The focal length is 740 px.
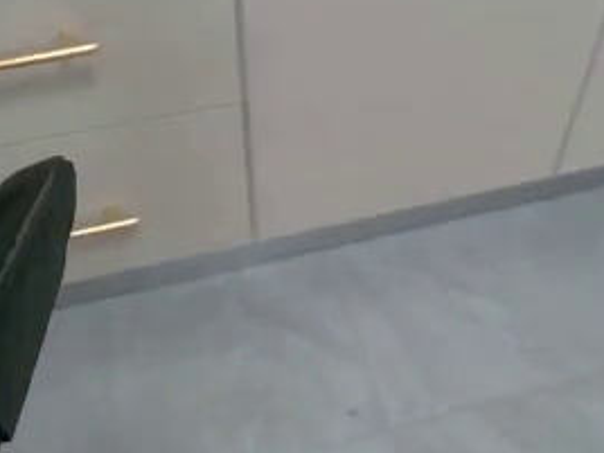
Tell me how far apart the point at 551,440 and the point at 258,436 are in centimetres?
36.0

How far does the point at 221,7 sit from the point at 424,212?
0.49 metres

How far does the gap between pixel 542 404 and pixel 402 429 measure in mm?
183

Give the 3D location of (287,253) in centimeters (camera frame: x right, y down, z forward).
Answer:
(-2.3, 3.7, 102.9)

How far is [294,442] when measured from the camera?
2.953 ft

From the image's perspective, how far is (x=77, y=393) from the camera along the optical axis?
3.000ft

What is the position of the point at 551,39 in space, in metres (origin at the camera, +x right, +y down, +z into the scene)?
(0.291, -0.220, 0.856)

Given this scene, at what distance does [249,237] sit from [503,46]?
394 millimetres

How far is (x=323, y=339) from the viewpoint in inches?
37.98

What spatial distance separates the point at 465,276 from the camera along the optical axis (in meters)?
1.02

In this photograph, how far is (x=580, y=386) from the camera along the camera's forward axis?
0.95 metres

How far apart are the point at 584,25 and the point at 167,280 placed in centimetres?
61.7

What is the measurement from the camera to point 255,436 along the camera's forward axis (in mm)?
902

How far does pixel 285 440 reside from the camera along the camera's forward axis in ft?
2.96

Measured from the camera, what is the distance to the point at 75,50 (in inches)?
25.29

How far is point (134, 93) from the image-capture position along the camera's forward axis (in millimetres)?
727

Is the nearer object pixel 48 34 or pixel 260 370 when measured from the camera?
pixel 48 34

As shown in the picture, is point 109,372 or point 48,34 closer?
point 48,34

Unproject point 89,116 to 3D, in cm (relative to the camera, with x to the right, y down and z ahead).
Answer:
(-21.5, -11.1, 73.1)

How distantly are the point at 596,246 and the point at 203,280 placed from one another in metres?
0.56
